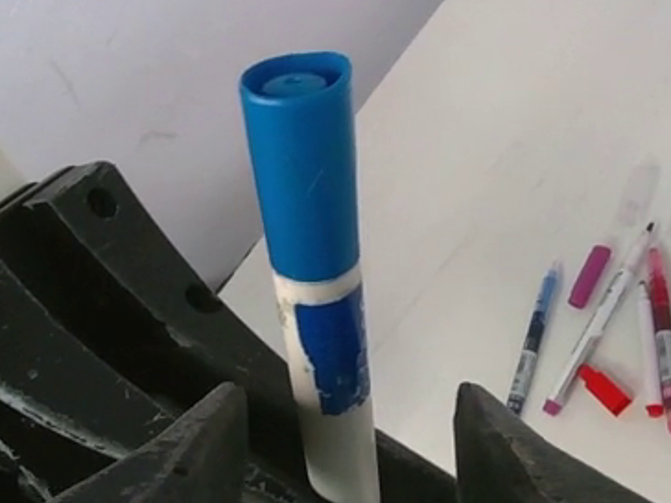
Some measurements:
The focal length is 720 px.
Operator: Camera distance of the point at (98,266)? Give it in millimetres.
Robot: About 167 mm
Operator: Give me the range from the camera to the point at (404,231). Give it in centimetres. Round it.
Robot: About 59 cm
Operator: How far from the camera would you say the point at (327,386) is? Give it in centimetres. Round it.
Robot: About 13 cm
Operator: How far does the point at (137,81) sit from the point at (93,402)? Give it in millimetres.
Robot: About 574 mm
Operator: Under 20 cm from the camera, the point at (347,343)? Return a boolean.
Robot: True
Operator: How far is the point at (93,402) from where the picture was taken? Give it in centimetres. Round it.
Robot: About 15 cm
